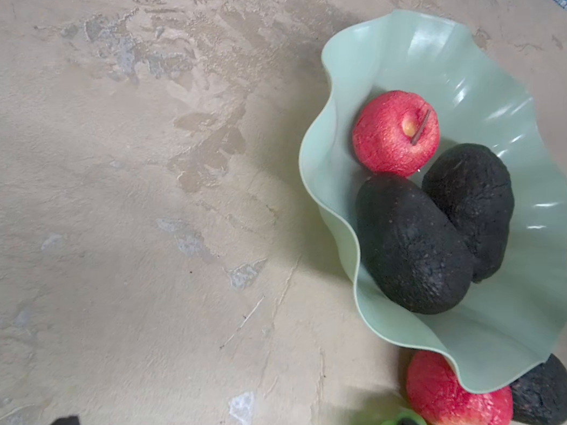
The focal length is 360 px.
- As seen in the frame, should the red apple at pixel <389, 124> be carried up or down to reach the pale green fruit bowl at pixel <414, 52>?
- up
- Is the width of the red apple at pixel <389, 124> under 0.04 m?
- no
